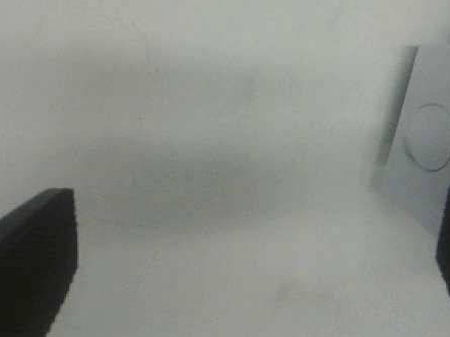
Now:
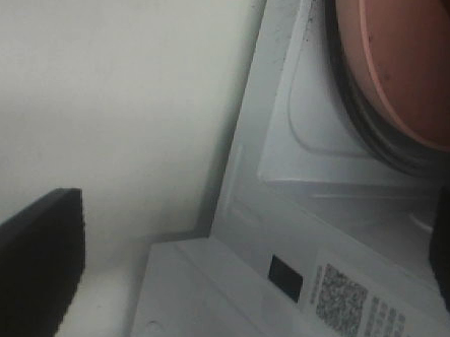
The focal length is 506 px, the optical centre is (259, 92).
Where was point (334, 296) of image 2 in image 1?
out of view
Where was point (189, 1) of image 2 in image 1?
out of view
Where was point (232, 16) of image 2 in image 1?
out of view
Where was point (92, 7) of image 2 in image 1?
out of view
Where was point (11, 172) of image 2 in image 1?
out of view
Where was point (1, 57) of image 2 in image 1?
out of view
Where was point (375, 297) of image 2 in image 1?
out of view
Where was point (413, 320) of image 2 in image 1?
out of view
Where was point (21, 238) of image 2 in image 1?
on the gripper
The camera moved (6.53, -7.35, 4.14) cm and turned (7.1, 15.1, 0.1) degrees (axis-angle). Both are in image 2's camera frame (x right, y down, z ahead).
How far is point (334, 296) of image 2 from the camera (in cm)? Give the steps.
In image 1: out of view, so can't triangulate
Depth by eye: about 16.4 cm
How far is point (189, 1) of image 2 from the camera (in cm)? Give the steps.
In image 1: out of view, so can't triangulate
Depth by eye: about 25.7 cm
